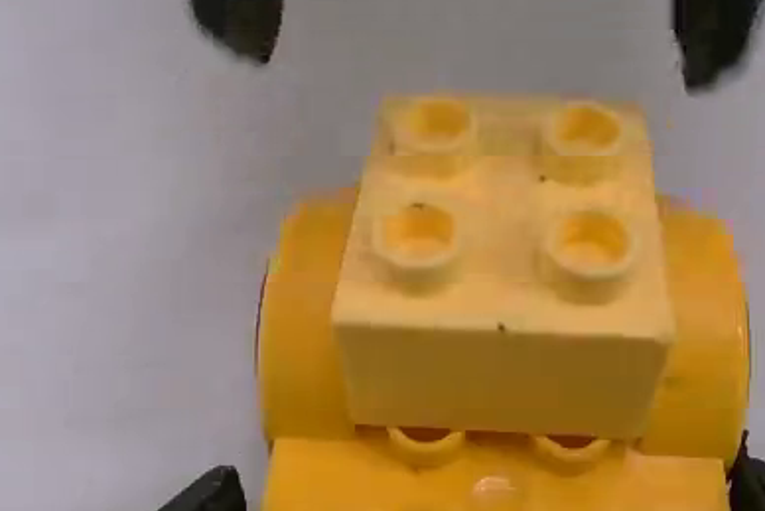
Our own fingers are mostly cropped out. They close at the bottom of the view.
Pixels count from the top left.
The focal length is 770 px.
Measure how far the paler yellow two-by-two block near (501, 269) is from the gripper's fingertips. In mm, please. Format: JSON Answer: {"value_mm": 36}
